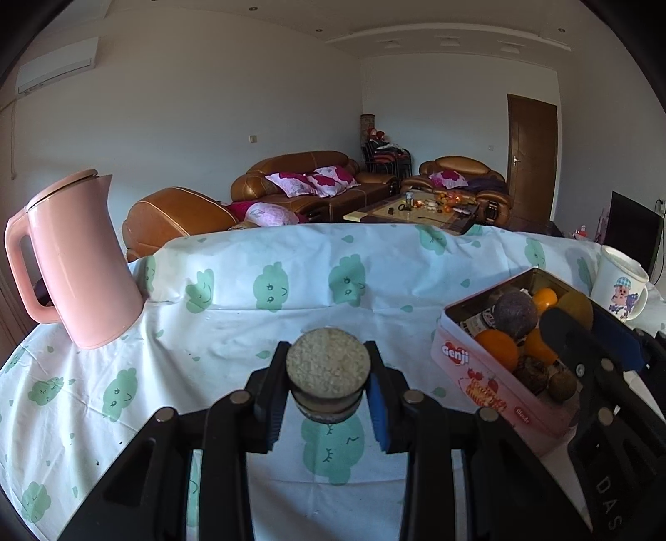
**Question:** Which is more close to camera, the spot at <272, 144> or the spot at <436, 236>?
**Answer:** spot at <436, 236>

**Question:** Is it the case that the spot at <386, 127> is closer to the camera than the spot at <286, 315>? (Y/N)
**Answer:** N

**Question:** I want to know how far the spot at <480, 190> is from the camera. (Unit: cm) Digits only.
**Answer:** 278.4

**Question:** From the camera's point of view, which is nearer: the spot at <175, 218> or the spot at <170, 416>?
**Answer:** spot at <170, 416>

